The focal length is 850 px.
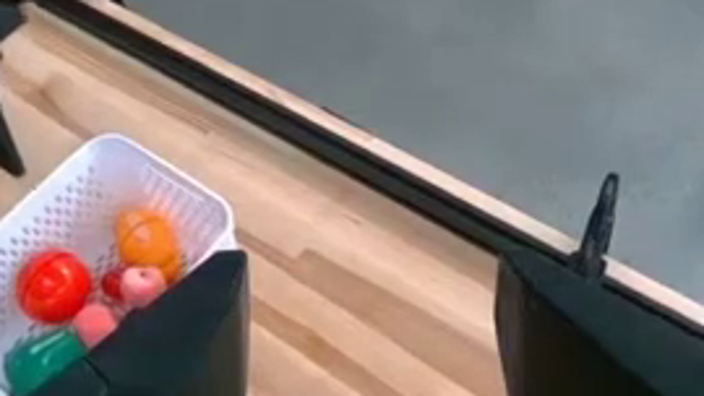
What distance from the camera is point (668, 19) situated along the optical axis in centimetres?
194.8

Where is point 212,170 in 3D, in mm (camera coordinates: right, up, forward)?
(-119, 24, 711)

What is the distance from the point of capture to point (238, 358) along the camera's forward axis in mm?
96

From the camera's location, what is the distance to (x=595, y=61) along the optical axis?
1.90m

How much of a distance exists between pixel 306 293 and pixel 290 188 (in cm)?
9.7

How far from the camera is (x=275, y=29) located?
2.05 m

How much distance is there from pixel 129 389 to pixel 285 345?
0.55m

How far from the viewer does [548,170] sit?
5.731 ft

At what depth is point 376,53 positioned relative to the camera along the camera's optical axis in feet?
6.48

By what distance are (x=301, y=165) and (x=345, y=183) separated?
0.143 ft

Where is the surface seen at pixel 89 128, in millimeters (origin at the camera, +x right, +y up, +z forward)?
(-238, 63, 753)

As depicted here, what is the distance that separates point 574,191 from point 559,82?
290 millimetres

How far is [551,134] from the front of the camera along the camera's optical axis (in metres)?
1.80

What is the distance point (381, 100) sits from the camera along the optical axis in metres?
1.89

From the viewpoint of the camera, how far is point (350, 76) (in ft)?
6.37

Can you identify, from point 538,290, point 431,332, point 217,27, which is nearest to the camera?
point 538,290

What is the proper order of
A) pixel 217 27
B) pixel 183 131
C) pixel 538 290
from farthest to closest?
pixel 217 27 → pixel 183 131 → pixel 538 290

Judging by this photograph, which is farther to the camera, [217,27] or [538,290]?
[217,27]

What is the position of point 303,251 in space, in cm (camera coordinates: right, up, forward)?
(-3.8, -4.0, 65.7)

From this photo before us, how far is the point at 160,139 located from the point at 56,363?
228mm

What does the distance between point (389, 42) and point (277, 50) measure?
10.59 inches

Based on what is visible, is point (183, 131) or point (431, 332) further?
point (183, 131)
